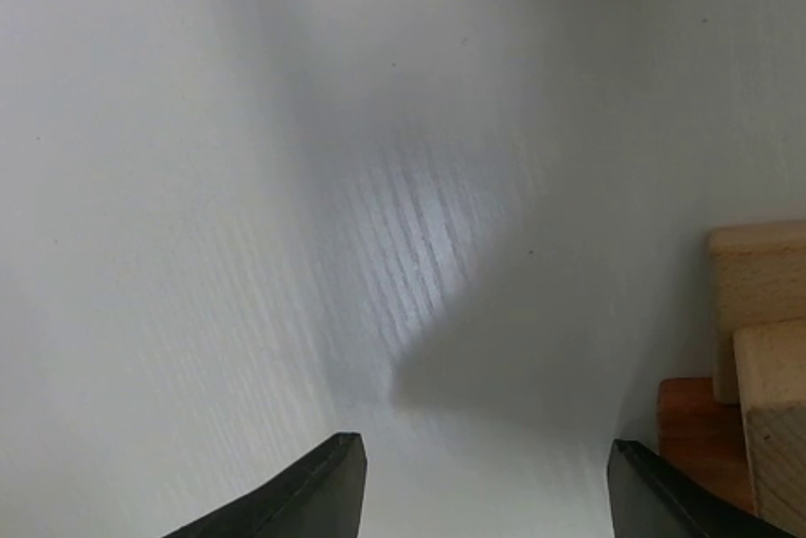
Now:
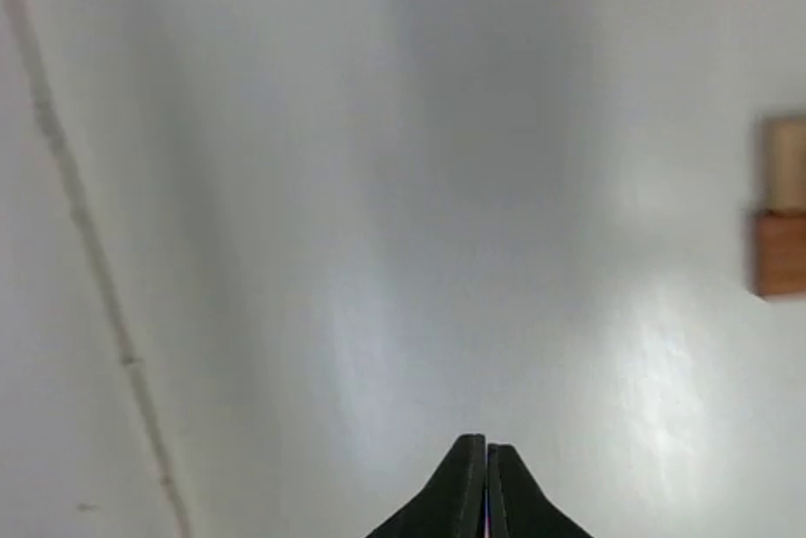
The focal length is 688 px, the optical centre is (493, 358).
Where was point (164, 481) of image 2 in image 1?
out of view
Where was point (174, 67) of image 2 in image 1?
out of view
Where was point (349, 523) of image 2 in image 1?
out of view
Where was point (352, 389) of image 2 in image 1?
out of view
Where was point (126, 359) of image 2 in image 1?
out of view
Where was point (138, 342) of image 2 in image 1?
out of view
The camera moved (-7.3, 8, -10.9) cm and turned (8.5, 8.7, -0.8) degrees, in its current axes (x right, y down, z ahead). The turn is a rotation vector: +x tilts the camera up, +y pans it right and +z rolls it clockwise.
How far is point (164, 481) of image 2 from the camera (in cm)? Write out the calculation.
In image 1: out of view, so can't triangulate
Estimated depth ≈ 30.5 cm
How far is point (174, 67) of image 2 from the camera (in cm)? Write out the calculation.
In image 1: out of view, so can't triangulate
Estimated depth ≈ 26.0 cm
